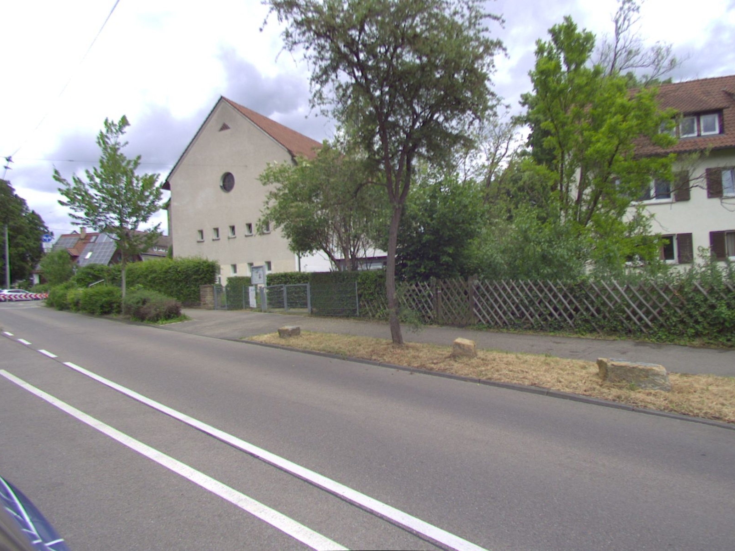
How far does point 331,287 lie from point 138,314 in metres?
7.73

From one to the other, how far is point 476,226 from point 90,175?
1512 cm

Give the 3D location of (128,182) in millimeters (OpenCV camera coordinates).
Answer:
(-10688, -4079, 20844)

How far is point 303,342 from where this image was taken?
1030 centimetres

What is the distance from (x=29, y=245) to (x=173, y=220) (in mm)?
48927

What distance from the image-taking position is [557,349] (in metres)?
8.39

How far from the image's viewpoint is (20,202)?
74.4 m

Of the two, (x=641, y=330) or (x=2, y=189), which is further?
(x=2, y=189)

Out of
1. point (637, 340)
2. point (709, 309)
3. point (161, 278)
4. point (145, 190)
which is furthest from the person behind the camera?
point (161, 278)

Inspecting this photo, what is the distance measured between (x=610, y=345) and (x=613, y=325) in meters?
0.72

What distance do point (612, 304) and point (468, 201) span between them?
4.42 metres

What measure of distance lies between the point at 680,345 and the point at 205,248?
3367 centimetres

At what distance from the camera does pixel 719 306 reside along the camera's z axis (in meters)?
8.00

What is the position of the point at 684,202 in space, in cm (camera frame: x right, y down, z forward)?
(1498, -333, 2121)

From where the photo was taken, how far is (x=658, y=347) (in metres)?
7.96

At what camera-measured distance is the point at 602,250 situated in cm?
1073

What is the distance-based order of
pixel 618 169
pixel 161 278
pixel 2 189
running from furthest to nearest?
1. pixel 2 189
2. pixel 161 278
3. pixel 618 169

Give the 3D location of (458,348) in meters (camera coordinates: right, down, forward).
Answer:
(1.79, 1.38, 8.92)

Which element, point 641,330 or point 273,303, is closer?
point 641,330

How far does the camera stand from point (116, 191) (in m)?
18.9

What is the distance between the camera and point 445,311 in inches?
499

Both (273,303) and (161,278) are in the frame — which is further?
(161,278)

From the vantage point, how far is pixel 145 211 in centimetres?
2106
